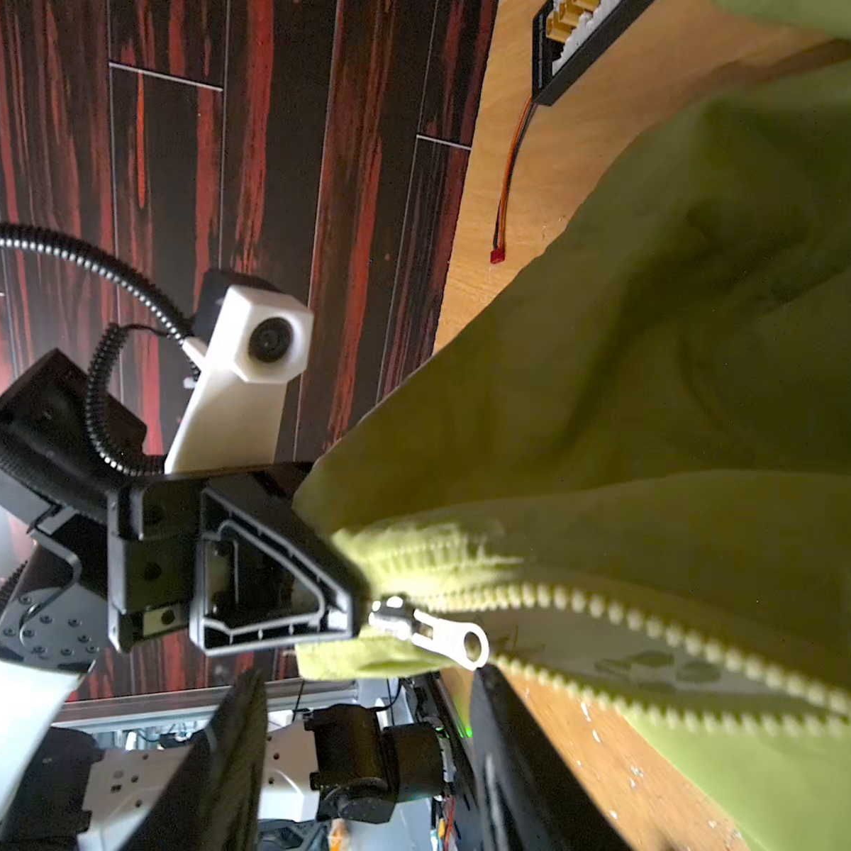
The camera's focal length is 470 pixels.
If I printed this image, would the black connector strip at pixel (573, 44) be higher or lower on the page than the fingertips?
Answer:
higher
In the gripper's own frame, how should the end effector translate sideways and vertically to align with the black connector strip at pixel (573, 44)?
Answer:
right by 15.6 centimetres and up by 16.1 centimetres
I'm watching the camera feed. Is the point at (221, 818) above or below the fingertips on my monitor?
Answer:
below
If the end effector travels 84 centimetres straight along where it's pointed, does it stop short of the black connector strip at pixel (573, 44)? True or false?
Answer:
false
